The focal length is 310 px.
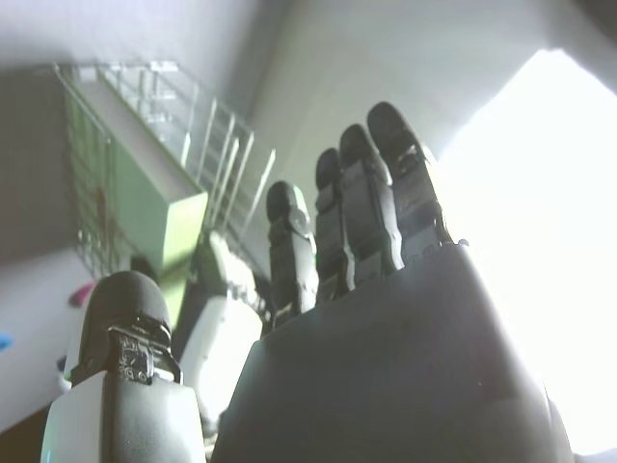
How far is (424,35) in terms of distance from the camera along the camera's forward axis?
0.339 meters

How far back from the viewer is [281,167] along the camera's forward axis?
0.490 metres

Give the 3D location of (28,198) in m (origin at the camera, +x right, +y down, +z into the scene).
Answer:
(-0.277, -0.039, 0.284)

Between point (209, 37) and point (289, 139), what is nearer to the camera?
point (209, 37)

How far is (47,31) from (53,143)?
0.094 m

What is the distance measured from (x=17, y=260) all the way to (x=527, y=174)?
56.4 cm

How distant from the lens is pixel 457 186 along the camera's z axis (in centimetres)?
39.2

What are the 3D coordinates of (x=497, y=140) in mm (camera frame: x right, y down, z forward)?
(193, -113, 352)

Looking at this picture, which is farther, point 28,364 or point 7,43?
point 28,364

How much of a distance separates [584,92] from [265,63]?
35.9cm

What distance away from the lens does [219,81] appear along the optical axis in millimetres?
363

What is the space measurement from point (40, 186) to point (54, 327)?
0.277 m

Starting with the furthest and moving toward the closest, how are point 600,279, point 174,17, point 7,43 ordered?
point 600,279
point 174,17
point 7,43

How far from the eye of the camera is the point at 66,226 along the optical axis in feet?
1.115

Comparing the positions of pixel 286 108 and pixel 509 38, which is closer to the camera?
pixel 509 38

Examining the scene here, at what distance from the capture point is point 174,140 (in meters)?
0.364

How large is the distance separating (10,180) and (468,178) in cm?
46.2

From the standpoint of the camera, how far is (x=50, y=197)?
301 millimetres

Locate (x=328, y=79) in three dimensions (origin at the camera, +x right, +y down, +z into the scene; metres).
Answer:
(0.002, -0.206, 0.401)

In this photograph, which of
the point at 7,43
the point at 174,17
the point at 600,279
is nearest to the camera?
the point at 7,43

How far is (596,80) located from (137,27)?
1.385 feet

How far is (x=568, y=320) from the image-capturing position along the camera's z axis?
1.385ft

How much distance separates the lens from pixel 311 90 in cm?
41.5
